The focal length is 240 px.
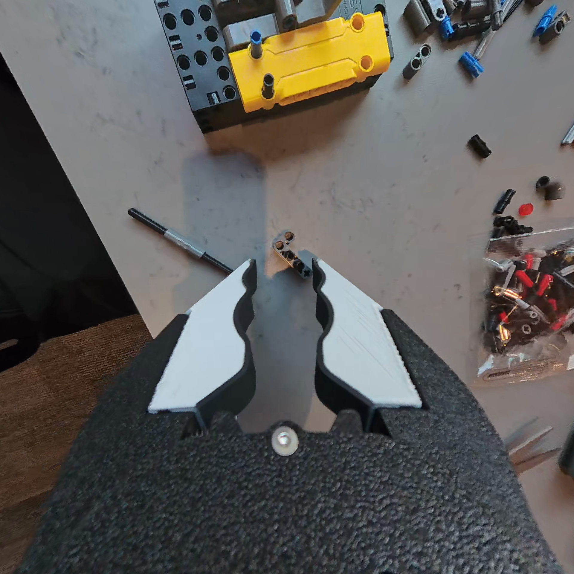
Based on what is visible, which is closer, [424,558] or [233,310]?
[424,558]

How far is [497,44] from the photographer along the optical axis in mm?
149

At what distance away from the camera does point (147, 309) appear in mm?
152

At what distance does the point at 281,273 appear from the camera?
15.9cm

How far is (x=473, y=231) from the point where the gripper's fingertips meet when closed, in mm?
135

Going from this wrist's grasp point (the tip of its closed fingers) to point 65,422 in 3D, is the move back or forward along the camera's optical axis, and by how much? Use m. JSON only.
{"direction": "forward", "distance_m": 0.695}

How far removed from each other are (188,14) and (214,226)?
0.10 m

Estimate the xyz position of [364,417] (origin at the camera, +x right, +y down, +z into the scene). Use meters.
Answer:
(0.021, 0.035, 0.064)

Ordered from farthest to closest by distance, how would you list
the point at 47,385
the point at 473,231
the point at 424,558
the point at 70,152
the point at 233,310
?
1. the point at 47,385
2. the point at 473,231
3. the point at 70,152
4. the point at 233,310
5. the point at 424,558

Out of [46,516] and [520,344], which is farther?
[520,344]

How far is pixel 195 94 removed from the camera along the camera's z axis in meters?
0.11

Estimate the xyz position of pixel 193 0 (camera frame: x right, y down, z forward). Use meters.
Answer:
(-0.041, -0.128, 0.107)

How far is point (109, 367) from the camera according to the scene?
831mm

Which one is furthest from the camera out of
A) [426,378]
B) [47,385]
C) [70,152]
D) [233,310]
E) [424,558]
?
[47,385]

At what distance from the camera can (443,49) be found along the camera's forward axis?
14.6cm

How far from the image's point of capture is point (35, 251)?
0.692 ft

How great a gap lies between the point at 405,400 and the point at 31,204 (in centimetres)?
31.1

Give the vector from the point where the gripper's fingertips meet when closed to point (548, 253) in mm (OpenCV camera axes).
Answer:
(186, -9, 18)

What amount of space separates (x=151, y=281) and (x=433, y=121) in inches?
8.03

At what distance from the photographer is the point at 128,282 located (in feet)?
0.48

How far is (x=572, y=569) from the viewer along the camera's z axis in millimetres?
247

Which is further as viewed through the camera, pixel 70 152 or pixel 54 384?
pixel 54 384

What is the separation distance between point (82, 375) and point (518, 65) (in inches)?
46.08

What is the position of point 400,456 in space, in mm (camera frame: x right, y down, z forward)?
(23, 35, 49)

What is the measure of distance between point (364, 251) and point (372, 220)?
2.1 centimetres

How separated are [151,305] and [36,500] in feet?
4.46

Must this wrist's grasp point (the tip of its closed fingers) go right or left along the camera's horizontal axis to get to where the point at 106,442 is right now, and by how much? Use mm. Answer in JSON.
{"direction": "left", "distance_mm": 41}
